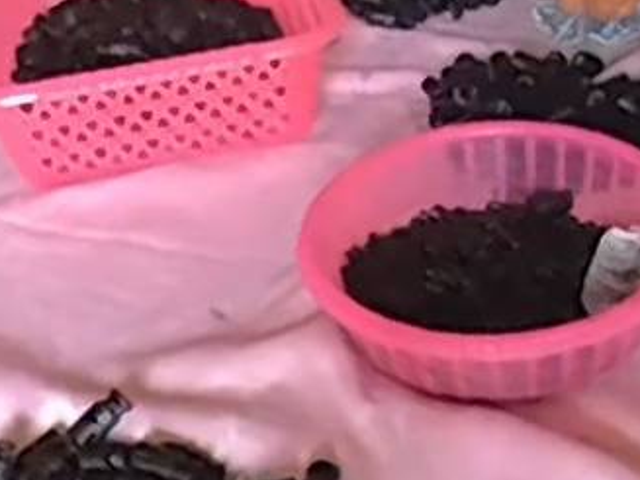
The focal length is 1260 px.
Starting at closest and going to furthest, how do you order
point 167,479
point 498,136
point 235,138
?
point 167,479 < point 498,136 < point 235,138

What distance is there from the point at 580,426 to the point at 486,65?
0.957ft

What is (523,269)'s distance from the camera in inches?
22.08

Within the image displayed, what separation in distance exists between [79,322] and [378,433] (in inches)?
6.84

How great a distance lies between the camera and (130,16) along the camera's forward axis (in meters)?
0.795

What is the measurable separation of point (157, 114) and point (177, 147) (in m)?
0.026

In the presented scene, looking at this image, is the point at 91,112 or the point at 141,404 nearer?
the point at 141,404

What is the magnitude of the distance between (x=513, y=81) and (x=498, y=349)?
0.861ft

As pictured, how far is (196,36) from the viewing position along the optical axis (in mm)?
763

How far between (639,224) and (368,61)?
0.248 metres

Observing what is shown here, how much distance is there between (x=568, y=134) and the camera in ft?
1.943

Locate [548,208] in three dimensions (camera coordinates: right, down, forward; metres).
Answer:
(0.108, -0.015, 0.585)

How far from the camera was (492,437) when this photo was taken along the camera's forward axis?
0.492 meters

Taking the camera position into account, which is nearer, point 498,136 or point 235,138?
point 498,136

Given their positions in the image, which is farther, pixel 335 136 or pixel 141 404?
pixel 335 136

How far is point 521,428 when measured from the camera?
0.495 meters

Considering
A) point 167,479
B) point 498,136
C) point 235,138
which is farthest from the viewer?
point 235,138

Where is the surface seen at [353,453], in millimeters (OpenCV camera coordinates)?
(13, 84, 499)

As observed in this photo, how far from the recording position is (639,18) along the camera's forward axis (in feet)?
2.536

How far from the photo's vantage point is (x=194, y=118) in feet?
2.215

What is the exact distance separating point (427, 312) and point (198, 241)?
0.164m

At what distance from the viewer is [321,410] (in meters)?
0.520

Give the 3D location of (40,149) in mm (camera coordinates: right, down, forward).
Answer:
(-148, -48, 673)
